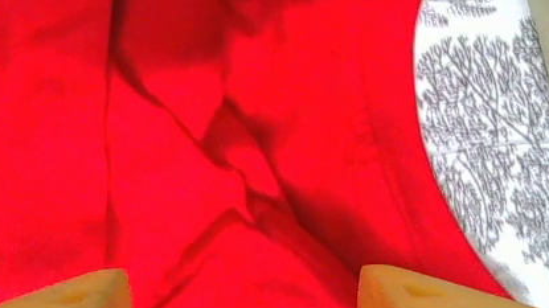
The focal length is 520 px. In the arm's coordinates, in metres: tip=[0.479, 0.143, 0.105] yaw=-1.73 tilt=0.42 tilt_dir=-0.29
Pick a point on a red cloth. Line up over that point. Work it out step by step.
Red cloth: at (136, 65)
Spot straight below the gripper: (229, 202)
Error right in the image ≈ -0.028 m
Error up in the image ≈ 0.044 m
Image right, in the arm's axes = (cos(yaw), sin(yaw)) = (cos(-1.73), sin(-1.73)) = (-0.159, -0.987)
Image up, in the arm's axes = (-sin(yaw), cos(yaw)) = (0.987, -0.159)
Move = error right × image right + error up × image up = -0.028 × (-0.159, -0.987) + 0.044 × (0.987, -0.159) = (0.048, 0.021) m
Goal = tip + move = (0.479, 0.143) + (0.048, 0.021) = (0.527, 0.164) m
Distance to move = √(0.048² + 0.021²) = 0.052 m
Lined up already (within 0.02 m)? 0.052 ≥ 0.02, so no
